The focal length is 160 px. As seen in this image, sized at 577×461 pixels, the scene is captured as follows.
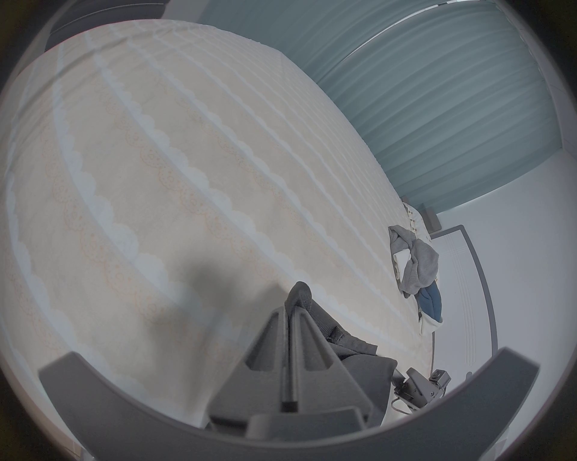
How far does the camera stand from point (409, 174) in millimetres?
1129

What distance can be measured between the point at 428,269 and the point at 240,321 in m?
0.53

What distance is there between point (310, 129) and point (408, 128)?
121.1 centimetres

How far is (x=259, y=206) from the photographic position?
159mm

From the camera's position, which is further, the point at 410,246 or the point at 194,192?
the point at 410,246

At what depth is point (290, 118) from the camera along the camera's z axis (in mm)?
283

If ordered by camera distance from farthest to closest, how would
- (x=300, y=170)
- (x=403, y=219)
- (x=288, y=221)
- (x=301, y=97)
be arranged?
(x=403, y=219) → (x=301, y=97) → (x=300, y=170) → (x=288, y=221)

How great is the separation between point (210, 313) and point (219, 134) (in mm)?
183

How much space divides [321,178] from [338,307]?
21.0cm

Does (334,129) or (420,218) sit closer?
(334,129)

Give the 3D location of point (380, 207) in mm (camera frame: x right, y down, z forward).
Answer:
(318, -78, 483)

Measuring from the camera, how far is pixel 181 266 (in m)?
0.10

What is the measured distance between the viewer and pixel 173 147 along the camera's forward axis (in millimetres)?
115

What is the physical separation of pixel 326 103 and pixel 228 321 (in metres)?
0.92

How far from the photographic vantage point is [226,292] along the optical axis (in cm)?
11.1

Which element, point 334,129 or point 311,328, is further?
point 334,129

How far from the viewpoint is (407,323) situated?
1.193 ft

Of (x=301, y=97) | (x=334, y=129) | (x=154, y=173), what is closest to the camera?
(x=154, y=173)

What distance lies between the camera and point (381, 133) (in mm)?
1016

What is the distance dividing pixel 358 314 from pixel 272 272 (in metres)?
0.17

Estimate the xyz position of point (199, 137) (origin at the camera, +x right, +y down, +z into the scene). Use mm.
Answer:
(-93, -98, 136)

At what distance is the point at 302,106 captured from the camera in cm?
36.7

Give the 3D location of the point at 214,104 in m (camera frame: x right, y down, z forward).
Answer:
(-0.099, -0.171, 0.162)
